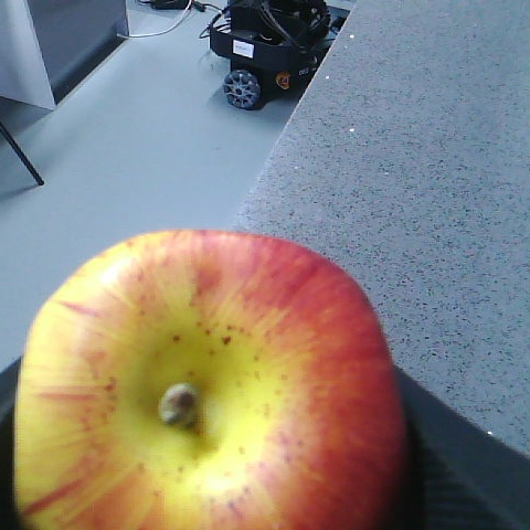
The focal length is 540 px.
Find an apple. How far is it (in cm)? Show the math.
Pixel: (208, 380)
Opposite edges: (20, 379), (395, 379)
Size in the image = 395 - 20 = 375 px
Real size ≈ 5.9 cm
Distance = focal length · real size / size in the image = 540 · 5.9 / 375 = 8.5 cm
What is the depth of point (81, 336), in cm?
8.6
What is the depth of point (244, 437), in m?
0.083
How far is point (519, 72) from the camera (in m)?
0.735
